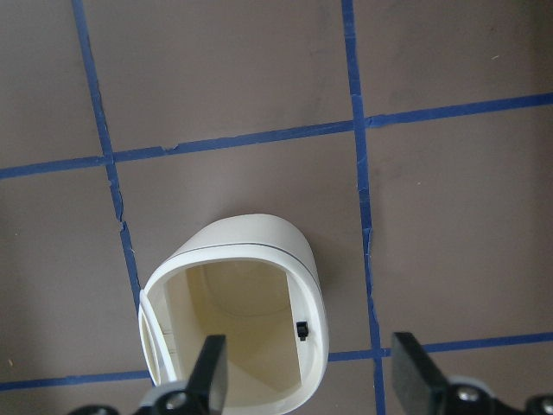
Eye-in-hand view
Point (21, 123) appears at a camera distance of 38 centimeters.
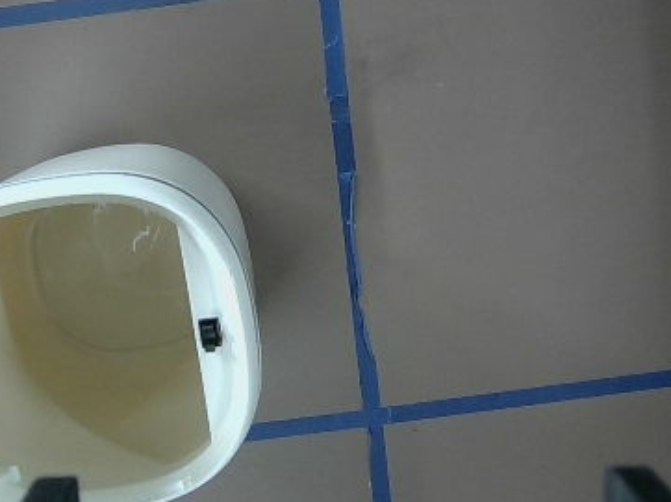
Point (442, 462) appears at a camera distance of 49 centimeters.
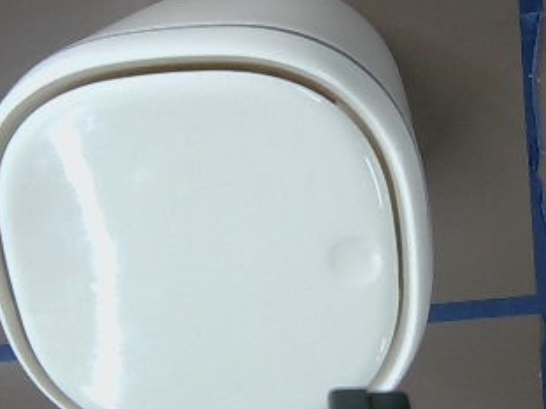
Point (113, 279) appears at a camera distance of 24 centimeters.
